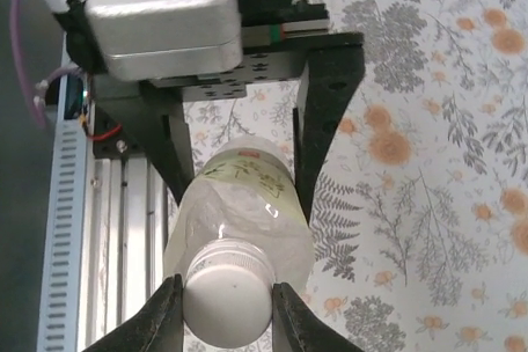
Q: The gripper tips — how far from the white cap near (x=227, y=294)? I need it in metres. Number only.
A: 0.009
